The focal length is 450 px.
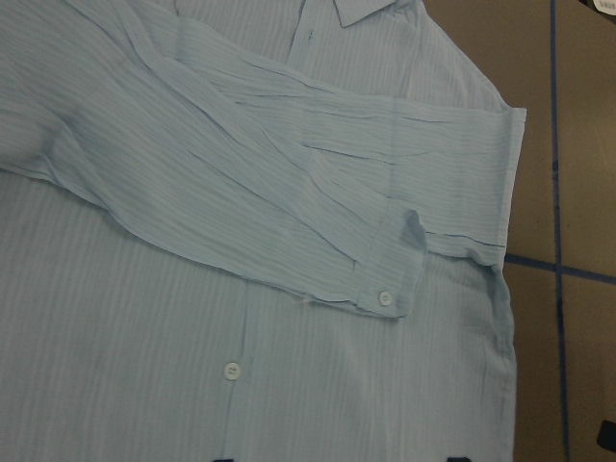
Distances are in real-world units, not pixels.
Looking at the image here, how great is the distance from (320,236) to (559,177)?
13.94 inches

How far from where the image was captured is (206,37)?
14.42 inches

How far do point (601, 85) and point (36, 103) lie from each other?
0.70 m

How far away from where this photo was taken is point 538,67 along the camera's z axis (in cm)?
57.1

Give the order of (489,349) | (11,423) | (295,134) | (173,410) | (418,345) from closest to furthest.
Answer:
(11,423), (173,410), (295,134), (418,345), (489,349)

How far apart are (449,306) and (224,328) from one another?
0.742 ft

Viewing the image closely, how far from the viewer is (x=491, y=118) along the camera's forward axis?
511 mm

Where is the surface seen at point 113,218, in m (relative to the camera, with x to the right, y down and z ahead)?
(-0.138, -0.010, 0.315)

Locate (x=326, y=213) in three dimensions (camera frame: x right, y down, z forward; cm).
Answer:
(1.6, -1.8, 39.2)

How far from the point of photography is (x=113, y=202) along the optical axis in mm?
313

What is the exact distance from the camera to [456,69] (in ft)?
1.64

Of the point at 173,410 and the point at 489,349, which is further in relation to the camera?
the point at 489,349

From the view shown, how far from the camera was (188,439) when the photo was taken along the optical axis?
314 millimetres

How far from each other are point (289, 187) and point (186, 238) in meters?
0.10

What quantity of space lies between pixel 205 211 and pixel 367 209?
0.15m

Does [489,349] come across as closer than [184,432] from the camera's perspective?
No

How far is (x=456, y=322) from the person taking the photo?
1.450ft

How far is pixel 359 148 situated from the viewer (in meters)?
0.42

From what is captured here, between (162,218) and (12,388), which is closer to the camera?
(12,388)

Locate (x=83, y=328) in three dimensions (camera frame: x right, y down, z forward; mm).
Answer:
(-149, 63, 295)

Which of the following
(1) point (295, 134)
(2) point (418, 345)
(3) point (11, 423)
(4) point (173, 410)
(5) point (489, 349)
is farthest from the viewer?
(5) point (489, 349)

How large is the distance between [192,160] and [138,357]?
149 mm

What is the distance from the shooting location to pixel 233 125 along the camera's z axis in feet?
1.20
